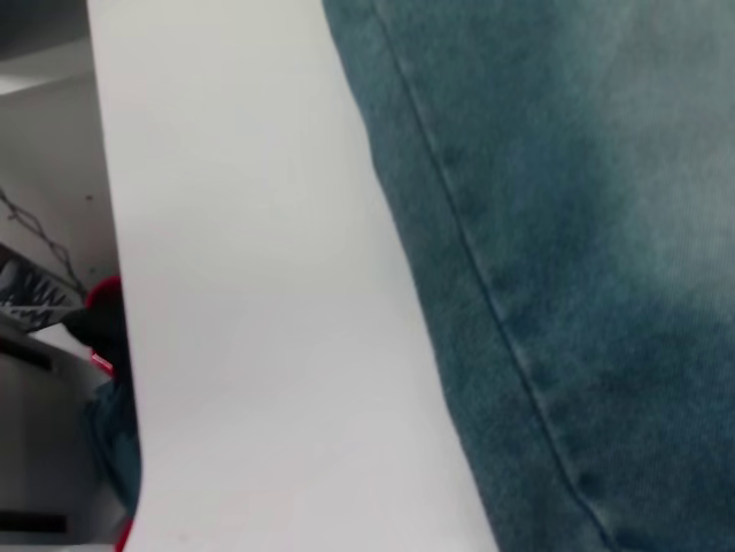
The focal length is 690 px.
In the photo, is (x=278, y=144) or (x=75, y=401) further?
(x=75, y=401)

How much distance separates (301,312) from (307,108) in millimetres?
85

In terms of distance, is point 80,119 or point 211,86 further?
point 80,119

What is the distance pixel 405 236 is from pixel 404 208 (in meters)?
0.011

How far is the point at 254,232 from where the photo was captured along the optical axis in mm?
263

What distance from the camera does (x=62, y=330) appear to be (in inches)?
28.23

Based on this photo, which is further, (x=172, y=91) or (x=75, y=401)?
(x=75, y=401)

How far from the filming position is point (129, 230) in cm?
27.6

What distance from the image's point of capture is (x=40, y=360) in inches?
24.35

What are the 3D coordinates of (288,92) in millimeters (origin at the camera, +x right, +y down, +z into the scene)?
(-35, -74, 281)

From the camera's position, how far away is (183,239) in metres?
0.269

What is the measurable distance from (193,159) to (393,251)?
9.4 centimetres

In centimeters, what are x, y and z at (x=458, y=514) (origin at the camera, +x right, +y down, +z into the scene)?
(2.6, 7.2, 21.4)

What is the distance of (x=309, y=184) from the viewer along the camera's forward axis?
26.5cm

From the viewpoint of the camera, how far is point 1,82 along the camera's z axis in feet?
1.972

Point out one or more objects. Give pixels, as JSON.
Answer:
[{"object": "leg hem", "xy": [494, 311]}]

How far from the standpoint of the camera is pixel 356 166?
10.37 inches

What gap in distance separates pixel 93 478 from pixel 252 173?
450mm
